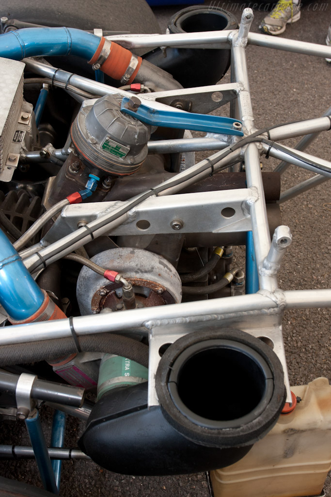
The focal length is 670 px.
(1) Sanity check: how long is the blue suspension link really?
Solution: Maybe 0.26 metres.
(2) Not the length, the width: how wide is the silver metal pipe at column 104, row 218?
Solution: It's about 0.03 metres across.
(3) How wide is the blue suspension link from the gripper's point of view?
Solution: It measures about 0.04 metres.
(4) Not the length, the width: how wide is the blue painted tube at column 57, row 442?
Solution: Just about 0.03 metres.
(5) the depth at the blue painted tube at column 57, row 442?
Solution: The blue painted tube at column 57, row 442 sits about 1.55 metres away.
